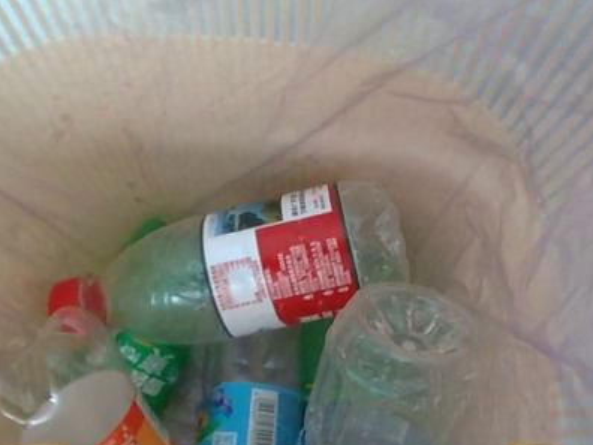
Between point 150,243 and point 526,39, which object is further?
point 150,243

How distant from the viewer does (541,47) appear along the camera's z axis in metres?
0.171

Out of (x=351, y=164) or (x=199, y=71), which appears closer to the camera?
(x=199, y=71)

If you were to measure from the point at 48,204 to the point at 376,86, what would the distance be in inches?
6.77

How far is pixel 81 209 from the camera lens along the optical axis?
31.6 centimetres

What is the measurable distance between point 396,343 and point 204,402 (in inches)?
4.92

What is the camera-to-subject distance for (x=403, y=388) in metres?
0.213

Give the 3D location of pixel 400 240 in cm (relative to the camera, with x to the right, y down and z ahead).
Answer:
(4.7, 0.8, 26.9)

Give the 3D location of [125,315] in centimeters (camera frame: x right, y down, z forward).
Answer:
(-8.6, 4.6, 29.0)

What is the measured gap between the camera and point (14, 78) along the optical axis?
225 mm

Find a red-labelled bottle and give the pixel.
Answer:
(264, 270)

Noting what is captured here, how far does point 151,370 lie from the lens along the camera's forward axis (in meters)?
0.303

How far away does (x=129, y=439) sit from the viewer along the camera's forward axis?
0.832ft

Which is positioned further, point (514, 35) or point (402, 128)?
point (402, 128)

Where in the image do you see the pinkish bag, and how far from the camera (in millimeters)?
(586, 99), 160 millimeters

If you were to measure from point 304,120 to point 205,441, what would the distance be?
0.162m

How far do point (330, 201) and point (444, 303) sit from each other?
68mm

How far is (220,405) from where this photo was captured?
0.951 feet

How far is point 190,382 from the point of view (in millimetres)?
313
